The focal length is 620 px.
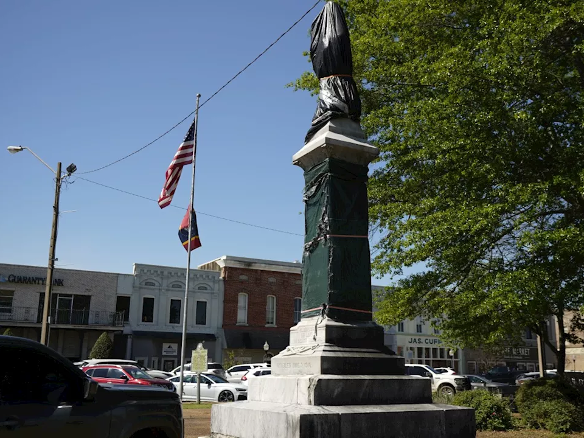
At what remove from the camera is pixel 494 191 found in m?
14.4

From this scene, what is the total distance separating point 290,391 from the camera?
7589 mm

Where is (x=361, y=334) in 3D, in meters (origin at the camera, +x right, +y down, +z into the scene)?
(0.92, 1.54, 8.17)

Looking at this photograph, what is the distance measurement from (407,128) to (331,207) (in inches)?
322

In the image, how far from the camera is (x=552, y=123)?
15.3 metres

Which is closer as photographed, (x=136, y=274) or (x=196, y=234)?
(x=196, y=234)

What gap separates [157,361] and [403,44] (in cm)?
3295

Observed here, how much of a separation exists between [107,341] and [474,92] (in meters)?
32.0

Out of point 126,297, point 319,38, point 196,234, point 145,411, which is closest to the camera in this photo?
point 145,411

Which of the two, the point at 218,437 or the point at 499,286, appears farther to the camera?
the point at 499,286

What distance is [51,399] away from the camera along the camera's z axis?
595 cm

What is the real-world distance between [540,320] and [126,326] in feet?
99.7

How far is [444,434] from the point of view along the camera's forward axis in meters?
7.47

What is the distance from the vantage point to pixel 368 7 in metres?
18.7

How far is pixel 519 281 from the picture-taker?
13.2 metres

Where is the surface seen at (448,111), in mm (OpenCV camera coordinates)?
(3802, -2622, 14797)

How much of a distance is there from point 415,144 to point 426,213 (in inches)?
70.7

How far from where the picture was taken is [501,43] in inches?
568

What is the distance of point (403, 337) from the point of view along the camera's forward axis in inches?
2197

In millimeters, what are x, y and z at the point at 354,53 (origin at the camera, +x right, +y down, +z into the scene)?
(1817, -4825, 17882)

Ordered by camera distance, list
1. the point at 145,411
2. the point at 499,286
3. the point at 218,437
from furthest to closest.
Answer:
the point at 499,286 → the point at 218,437 → the point at 145,411

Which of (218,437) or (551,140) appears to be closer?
(218,437)

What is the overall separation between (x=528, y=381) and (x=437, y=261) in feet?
18.7
